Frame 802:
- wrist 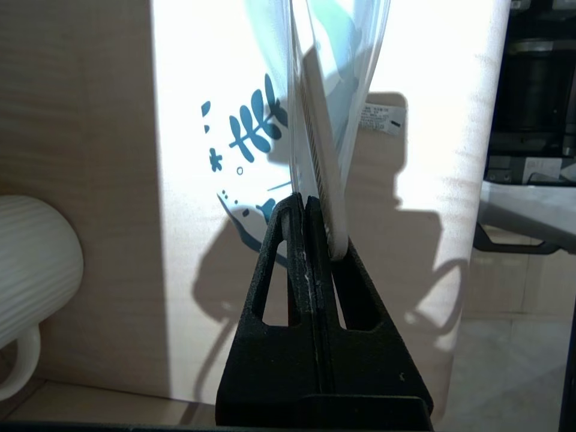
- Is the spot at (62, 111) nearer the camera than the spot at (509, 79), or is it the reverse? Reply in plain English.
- The spot at (62, 111), by the look of it.
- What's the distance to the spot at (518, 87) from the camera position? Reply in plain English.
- Looks like 28.5 inches.
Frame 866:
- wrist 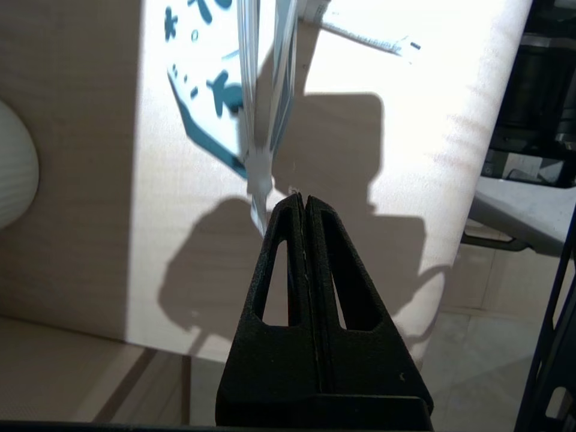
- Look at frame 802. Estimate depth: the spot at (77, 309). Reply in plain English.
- I'd say 11.3 inches.
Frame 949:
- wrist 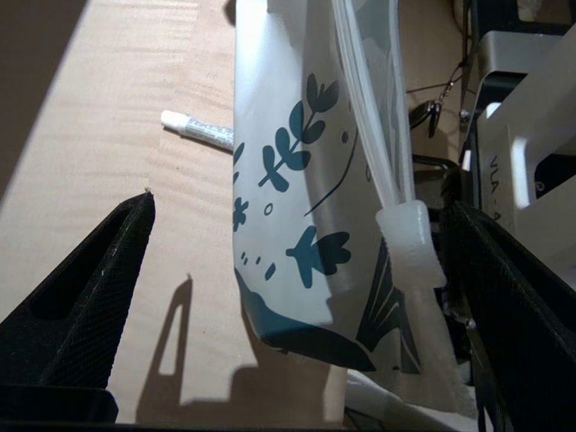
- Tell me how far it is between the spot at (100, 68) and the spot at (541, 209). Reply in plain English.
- Around 12.5 inches.
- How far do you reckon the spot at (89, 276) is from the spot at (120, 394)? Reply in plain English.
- My estimate is 5.0 inches.
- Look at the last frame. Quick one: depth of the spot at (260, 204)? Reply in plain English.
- Somewhere near 5.2 inches.
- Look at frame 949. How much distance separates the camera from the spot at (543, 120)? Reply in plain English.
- 11.8 inches.
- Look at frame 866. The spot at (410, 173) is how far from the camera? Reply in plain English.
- About 8.8 inches from the camera.
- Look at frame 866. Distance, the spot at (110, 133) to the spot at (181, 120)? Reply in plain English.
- Close to 1.8 inches.
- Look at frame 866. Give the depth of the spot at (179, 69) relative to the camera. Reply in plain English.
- The spot at (179, 69) sits about 8.5 inches away.
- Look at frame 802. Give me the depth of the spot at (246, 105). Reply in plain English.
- Depth: 9.4 inches.
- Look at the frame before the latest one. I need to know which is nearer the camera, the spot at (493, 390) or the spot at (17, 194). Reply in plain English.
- The spot at (17, 194) is closest.
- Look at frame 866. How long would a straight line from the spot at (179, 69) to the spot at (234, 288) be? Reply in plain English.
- ~5.4 inches
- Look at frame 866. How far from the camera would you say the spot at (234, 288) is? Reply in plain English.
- The depth is 9.8 inches.
